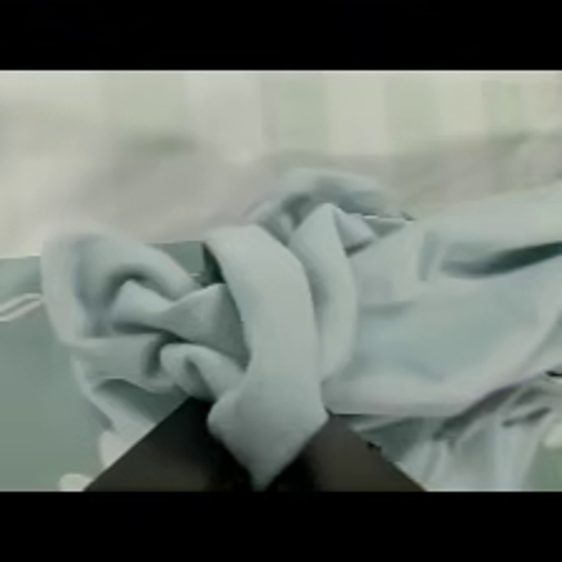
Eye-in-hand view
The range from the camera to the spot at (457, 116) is 36.2 centimetres.
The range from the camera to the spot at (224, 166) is 28.6 centimetres.
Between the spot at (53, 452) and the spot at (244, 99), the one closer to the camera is the spot at (53, 452).
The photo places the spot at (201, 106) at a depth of 28.1 centimetres.
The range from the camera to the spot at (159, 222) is 26.9 centimetres.
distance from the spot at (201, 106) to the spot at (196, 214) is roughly 5.1 centimetres
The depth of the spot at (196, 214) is 27.8 centimetres.
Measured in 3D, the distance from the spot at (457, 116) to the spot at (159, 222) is 20.2 centimetres.
